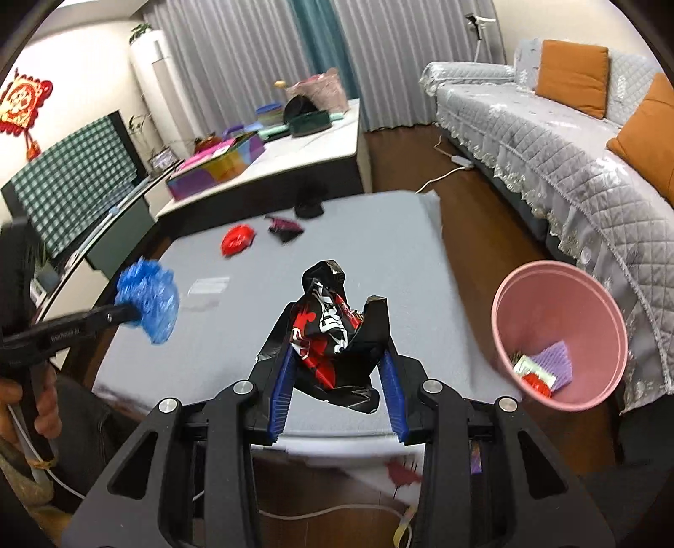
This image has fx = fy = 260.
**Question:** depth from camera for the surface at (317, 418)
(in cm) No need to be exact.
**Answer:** 24 centimeters

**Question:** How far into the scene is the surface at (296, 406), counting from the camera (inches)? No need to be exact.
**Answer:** 10 inches

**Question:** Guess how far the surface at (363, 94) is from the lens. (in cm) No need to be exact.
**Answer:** 181 centimeters

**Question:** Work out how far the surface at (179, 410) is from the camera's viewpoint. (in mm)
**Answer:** 60 millimeters

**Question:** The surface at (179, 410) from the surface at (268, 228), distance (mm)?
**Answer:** 480 millimeters

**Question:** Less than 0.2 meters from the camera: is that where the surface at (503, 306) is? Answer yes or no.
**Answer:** no

